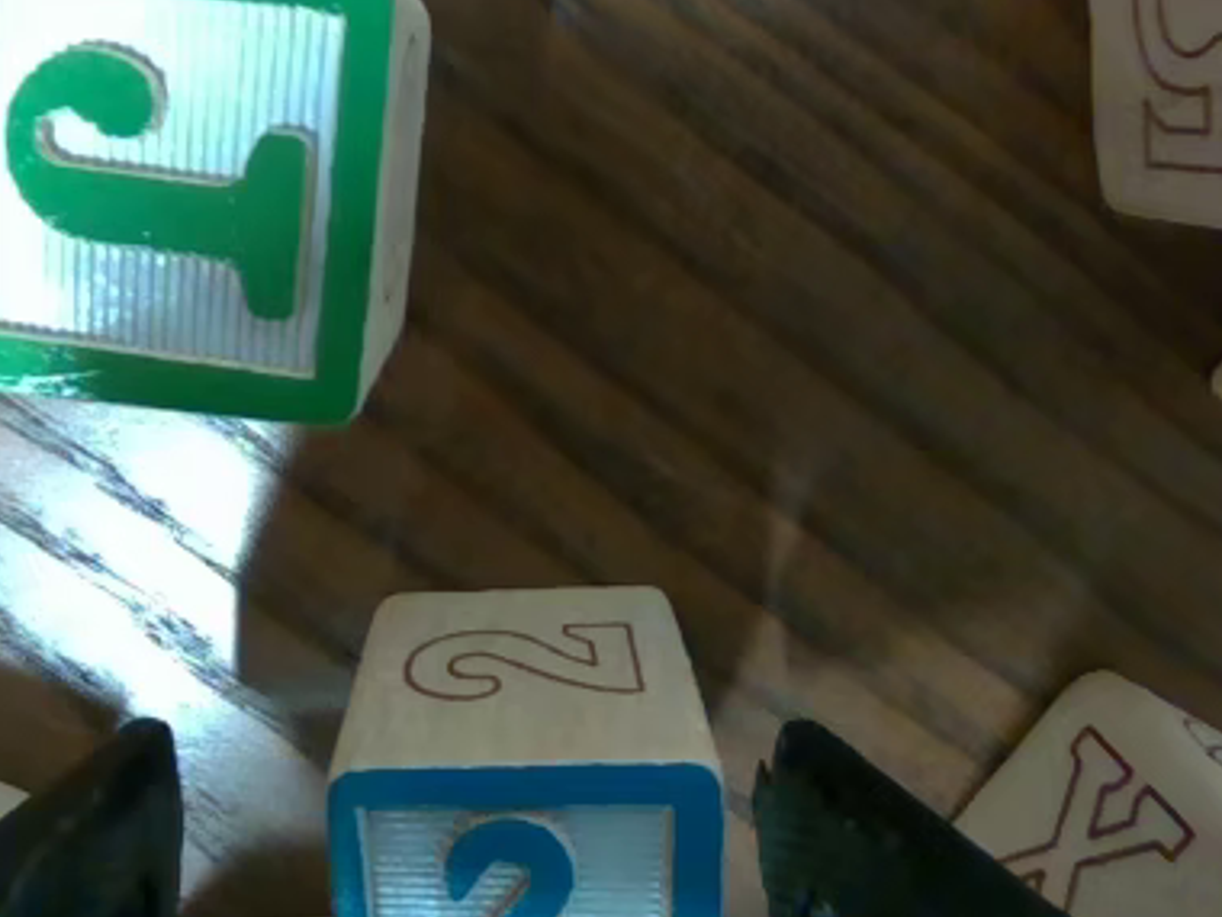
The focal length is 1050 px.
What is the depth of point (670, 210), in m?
0.095
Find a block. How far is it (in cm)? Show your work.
Pixel: (528, 793)
Edge pixels: (329, 789), (718, 789)
Size in the image = 718 - 329 = 389 px
Actual size ≈ 2.8 cm
Depth = focal length · actual size / size in the image = 1050 · 2.8 / 389 = 7.6 cm
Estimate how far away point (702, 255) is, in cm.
9.6
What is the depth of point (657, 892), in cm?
7.8
